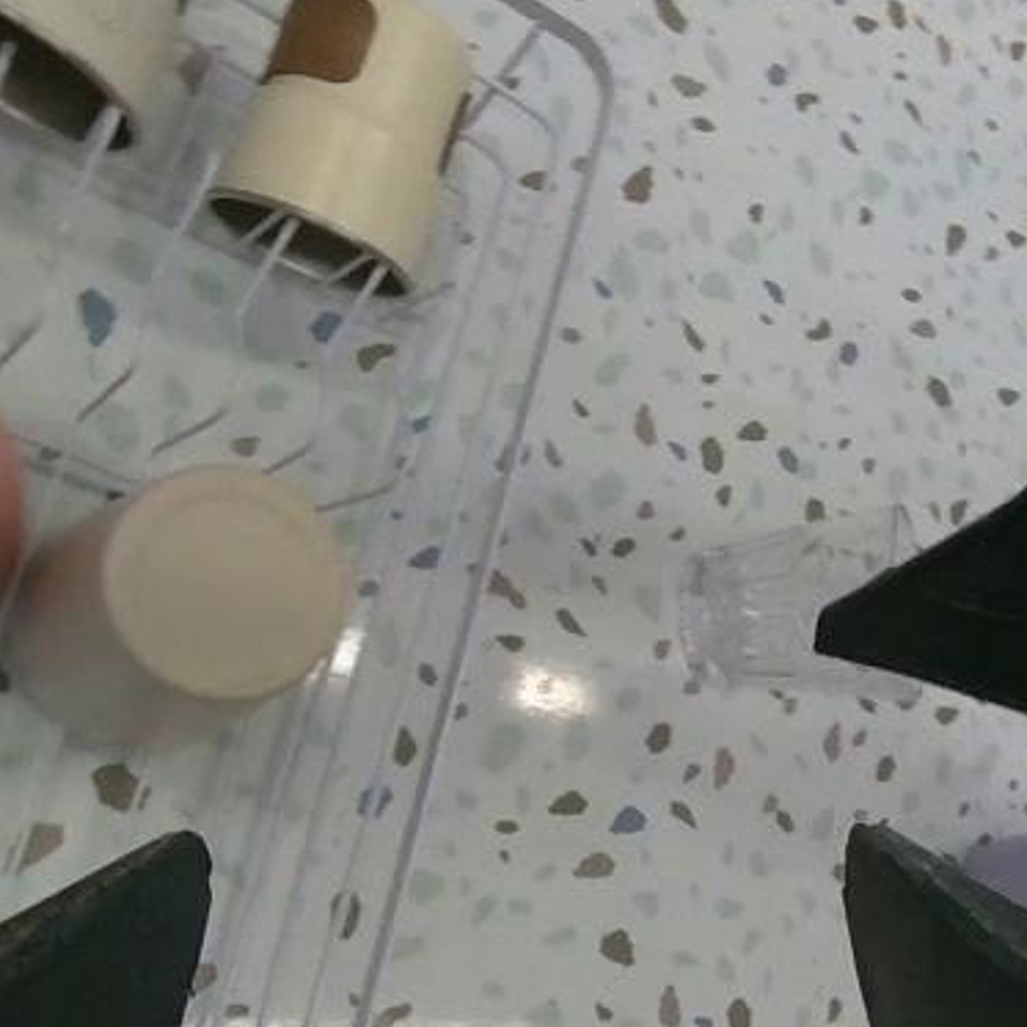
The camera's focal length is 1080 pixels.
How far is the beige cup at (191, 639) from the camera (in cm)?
26.6
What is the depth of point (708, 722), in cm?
52.0
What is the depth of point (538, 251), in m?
0.498
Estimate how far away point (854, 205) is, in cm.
60.5
